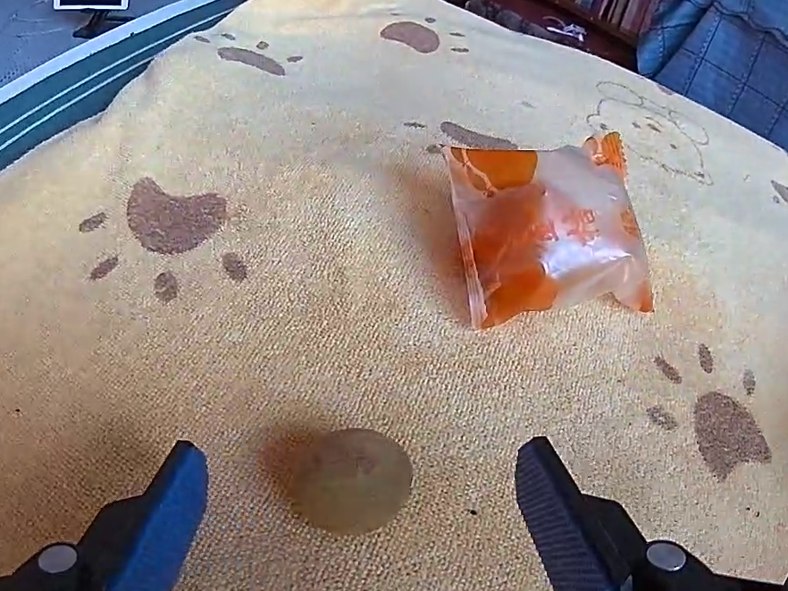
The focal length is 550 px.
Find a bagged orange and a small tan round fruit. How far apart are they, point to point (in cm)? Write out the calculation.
Bagged orange: pixel (547, 228), depth ≈ 17.9 cm
Small tan round fruit: pixel (354, 478), depth ≈ 12.3 cm
Gap in the image plane ≈ 9.3 cm
Depth gap = 17.9 - 12.3 = 5.6 cm
Distance = sqrt(gap in the image plane^2 + depth gap^2) = sqrt(9.3^2 + 5.6^2) = 10.9 cm
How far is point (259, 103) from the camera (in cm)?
26.5
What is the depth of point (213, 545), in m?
0.127
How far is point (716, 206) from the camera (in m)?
0.290
